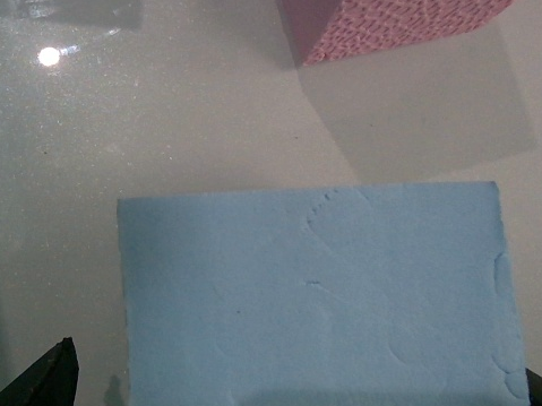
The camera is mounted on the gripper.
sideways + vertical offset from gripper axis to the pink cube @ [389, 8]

1.4 inches to the right; 2.5 inches up

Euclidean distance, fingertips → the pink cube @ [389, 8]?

3.4 inches

